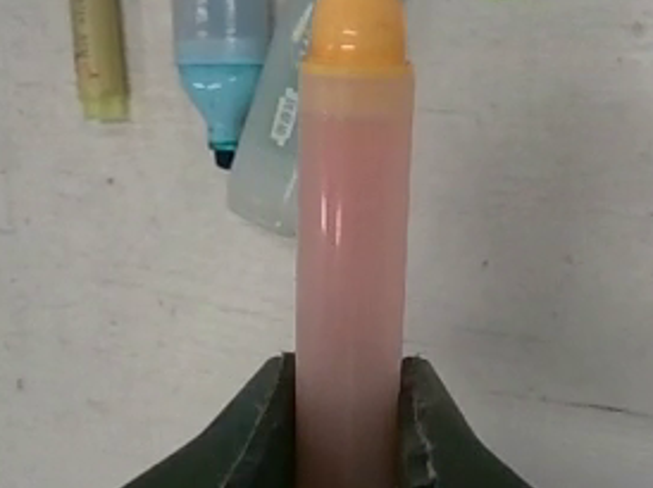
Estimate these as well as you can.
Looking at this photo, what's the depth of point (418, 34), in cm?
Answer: about 20.8 centimeters
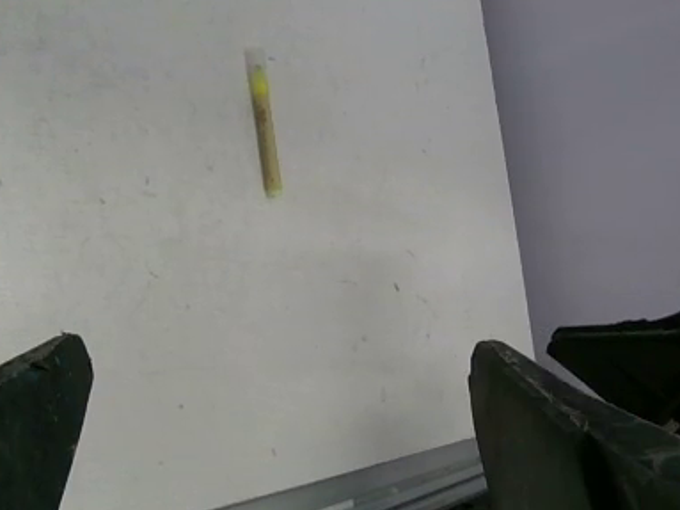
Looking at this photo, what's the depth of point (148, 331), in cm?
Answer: about 43.6 centimeters
